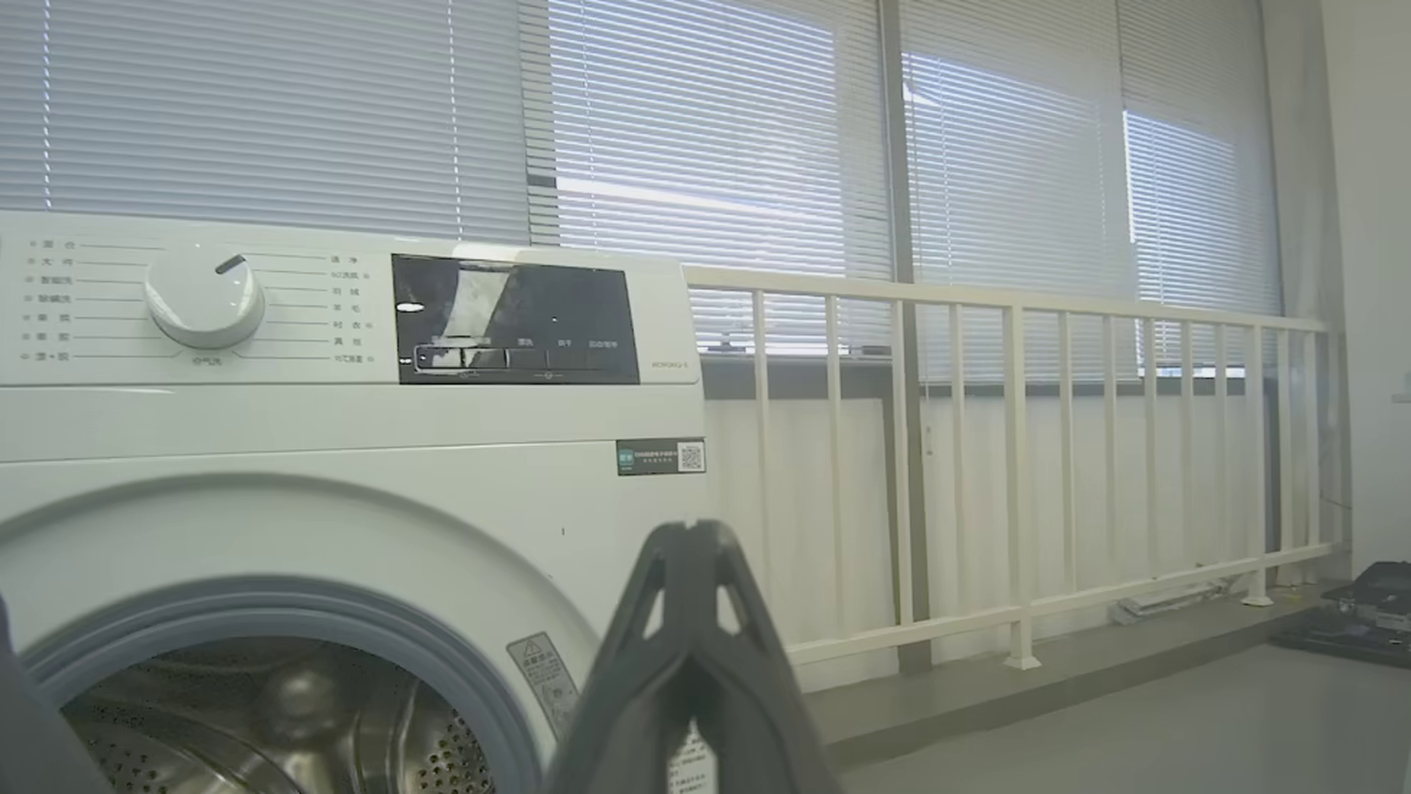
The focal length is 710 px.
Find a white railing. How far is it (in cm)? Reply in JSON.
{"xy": [1224, 551], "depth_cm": 191.9}
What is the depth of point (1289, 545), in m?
2.036
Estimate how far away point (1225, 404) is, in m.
1.927
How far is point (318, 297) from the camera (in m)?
0.392
